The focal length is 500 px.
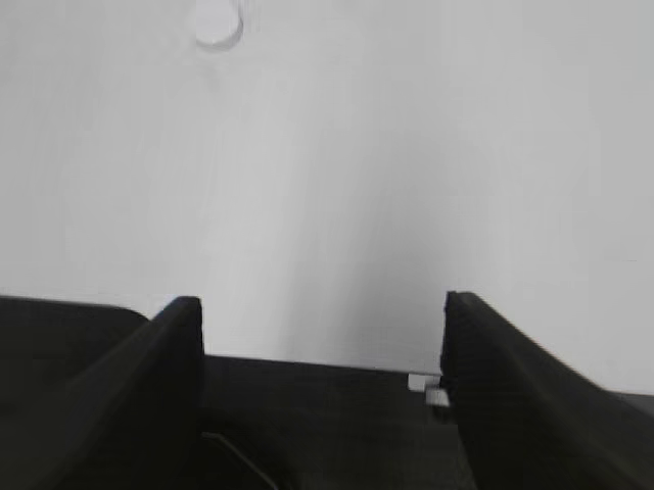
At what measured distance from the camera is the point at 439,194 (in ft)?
1.095

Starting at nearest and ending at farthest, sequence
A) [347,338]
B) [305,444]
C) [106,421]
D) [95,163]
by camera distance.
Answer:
1. [106,421]
2. [347,338]
3. [95,163]
4. [305,444]

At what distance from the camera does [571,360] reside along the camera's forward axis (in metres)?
0.303

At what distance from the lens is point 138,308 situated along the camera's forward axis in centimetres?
30.9

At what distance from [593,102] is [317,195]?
20.5cm

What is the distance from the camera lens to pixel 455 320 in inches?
4.34

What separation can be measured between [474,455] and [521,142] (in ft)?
0.930

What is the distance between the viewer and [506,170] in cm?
33.9

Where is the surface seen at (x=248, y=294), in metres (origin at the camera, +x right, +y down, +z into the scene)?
(-0.050, 0.042, 0.312)

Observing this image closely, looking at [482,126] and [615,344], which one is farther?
[482,126]

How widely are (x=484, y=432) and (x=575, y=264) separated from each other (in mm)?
258

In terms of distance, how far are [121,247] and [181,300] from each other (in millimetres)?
230

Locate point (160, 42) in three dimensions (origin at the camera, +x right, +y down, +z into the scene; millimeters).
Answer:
(-122, -134, 365)

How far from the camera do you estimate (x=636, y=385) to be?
0.300 m

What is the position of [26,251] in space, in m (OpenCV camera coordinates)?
(-0.191, 0.016, 0.319)

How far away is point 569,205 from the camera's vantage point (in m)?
0.333

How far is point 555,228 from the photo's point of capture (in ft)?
1.075

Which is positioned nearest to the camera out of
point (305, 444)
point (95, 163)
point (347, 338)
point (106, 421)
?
point (106, 421)

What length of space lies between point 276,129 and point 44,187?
15.7 cm

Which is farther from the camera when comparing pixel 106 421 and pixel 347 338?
pixel 347 338

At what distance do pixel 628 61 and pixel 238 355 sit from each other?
0.339m

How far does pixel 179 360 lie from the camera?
102mm

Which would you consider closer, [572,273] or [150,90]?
[572,273]

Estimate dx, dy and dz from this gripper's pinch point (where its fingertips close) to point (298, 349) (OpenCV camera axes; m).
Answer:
(-0.017, 0.049, 0.182)

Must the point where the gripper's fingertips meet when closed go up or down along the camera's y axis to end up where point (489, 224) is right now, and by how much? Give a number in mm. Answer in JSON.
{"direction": "up", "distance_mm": 27}

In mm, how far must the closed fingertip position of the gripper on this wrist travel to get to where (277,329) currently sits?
191

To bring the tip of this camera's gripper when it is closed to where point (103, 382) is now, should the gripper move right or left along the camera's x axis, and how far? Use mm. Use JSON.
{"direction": "left", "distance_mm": 35}
